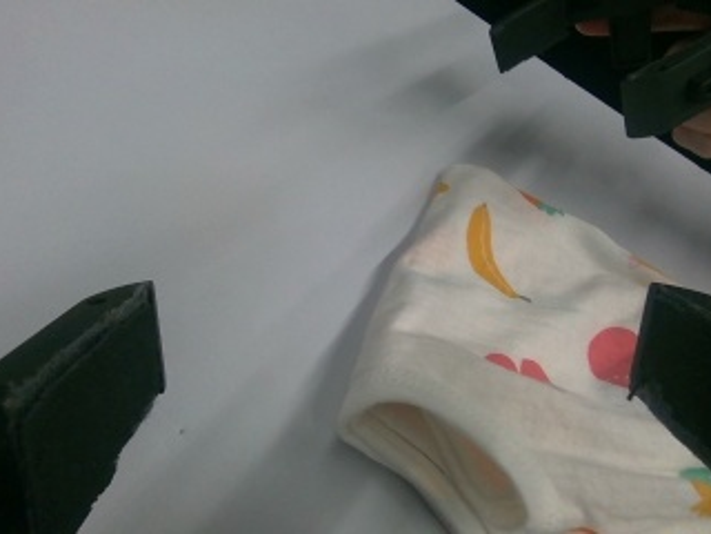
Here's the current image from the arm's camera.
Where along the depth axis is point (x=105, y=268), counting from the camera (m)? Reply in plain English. Its depth is about 0.145 m.
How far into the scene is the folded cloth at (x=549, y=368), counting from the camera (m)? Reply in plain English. Looks like 0.164 m.
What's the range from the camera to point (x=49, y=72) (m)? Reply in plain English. The camera is 0.186 m from point (x=49, y=72).
